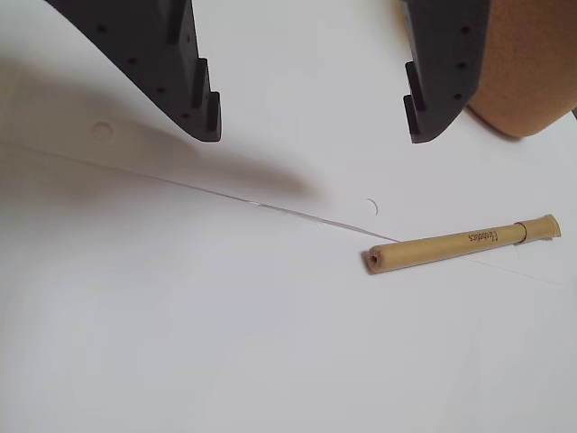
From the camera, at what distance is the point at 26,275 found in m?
0.122

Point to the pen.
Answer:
(460, 246)
